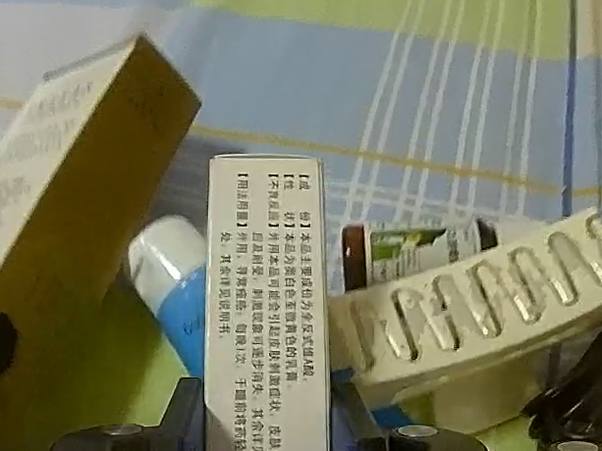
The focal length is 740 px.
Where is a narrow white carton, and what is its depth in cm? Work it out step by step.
Pixel: (269, 379)
Opposite edges: (203, 379), (329, 376)
Apparent size = sqrt((329 - 203)**2 + (379 - 376)**2) = 126 px
Actual size ~ 2.3 cm
Depth = focal length * actual size / apparent size = 740 * 2.3 / 126 = 13.5 cm
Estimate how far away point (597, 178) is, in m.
0.247
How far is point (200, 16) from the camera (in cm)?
33.0
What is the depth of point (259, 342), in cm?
13.5
